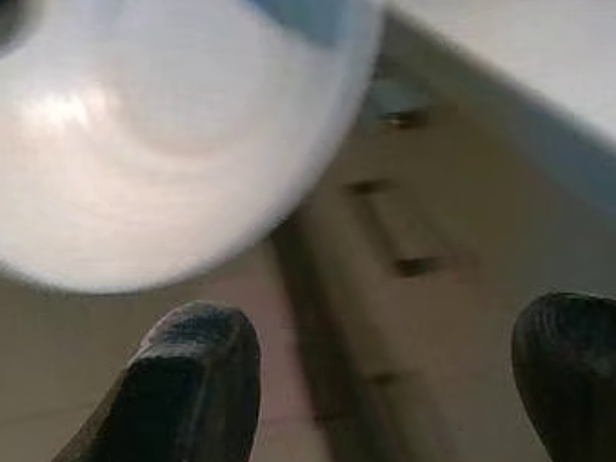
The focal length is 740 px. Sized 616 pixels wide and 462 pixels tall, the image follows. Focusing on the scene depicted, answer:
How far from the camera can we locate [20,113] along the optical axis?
0.26 m

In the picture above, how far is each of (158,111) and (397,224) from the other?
419 millimetres

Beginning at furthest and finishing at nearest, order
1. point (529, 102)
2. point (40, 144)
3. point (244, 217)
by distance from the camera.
point (529, 102) > point (40, 144) > point (244, 217)

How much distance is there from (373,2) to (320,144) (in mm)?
38

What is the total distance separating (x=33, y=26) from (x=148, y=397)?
23.3 centimetres

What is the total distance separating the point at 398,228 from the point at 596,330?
0.57m

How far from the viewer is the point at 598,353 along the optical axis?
0.255 ft

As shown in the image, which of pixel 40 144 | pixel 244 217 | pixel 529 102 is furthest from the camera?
pixel 529 102

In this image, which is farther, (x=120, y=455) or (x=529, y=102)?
(x=529, y=102)

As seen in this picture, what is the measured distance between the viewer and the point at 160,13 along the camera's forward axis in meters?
0.27

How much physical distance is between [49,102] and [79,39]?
2.6 centimetres

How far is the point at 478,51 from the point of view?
1.290ft

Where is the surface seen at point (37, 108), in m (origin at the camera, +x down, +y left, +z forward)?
(-0.043, 0.094, 0.264)

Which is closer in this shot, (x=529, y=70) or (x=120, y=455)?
(x=120, y=455)

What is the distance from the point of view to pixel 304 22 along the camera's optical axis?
0.23m

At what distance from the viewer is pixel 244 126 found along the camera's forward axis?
244 millimetres

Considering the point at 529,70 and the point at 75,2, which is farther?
the point at 529,70

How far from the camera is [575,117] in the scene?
11.38 inches

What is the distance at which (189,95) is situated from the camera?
257mm

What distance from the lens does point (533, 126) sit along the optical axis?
31.6 cm

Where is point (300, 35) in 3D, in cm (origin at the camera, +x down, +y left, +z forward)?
(-6.1, 0.2, 23.5)

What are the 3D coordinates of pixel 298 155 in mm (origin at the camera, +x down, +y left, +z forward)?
(-21, 2, 205)
